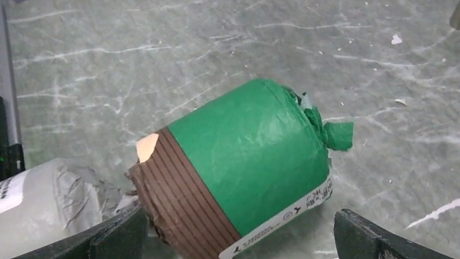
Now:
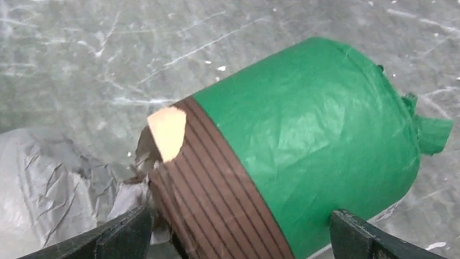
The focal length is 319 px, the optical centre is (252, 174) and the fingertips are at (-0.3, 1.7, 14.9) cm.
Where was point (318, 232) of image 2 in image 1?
[252, 209]
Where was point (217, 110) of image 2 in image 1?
[177, 129]
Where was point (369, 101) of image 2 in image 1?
[278, 113]
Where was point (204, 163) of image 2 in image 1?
[166, 162]
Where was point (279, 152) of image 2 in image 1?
[215, 151]
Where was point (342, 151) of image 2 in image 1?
[259, 148]
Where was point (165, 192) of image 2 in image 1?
[140, 183]
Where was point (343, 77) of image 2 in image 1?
[261, 99]
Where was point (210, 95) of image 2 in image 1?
[176, 122]
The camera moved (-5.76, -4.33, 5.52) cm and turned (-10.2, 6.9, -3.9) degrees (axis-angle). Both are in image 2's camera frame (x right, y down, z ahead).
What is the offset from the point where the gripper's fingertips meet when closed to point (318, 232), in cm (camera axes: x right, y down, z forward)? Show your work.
Match in image 1: (252, 209)
Lens distortion: small
Corrected for the turn = (252, 209) rotated by (10.2, -6.9, 3.9) degrees = (213, 151)
Shift in x = 213 − 318 = -105 px
Pixels from centre = 213 − 252 = -39 px
Depth = (focal length × move right − pixels from centre × move ahead) / shift = (319 × (-5.76) − (-39) × 5.52) / (-105) = (-1837.44 − (-215.28)) / (-105) = -1622.16 / (-105) = 15.4 cm
Right of the camera = (x − centre x) × depth / focal length = (318 − 252) × 15.4 / 319 = 3.2 cm
Down from the camera = (y − centre y) × depth / focal length = (232 − 174) × 15.4 / 319 = 2.8 cm
From the fingertips = (right, down, depth) − fingertips = (3.2, 2.8, 15.4) − (-0.3, 1.7, 14.9) = (3.5, 1.1, 0.5) cm
Would closing now pinch that exact spot? maybe
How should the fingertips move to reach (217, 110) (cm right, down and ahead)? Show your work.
Match in image 1: (177, 129)
Lens distortion: small
Corrected for the turn = (177, 129) rotated by (10.2, -6.9, 3.9) degrees = (136, 59)
Shift in x = 136 − 217 = -81 px
Pixels from centre = 136 − 252 = -116 px
Depth = (focal length × move right − pixels from centre × move ahead) / shift = (319 × (-5.76) − (-116) × 5.52) / (-81) = (-1837.44 − (-640.32)) / (-81) = -1197.12 / (-81) = 14.8 cm
Right of the camera = (x − centre x) × depth / focal length = (217 − 252) × 14.8 / 319 = -1.6 cm
Down from the camera = (y − centre y) × depth / focal length = (110 − 174) × 14.8 / 319 = -3.0 cm
From the fingertips = (right, down, depth) − fingertips = (-1.6, -3.0, 14.8) − (-0.3, 1.7, 14.9) = (-1.3, -4.7, -0.1) cm
Would closing now pinch that exact spot? no
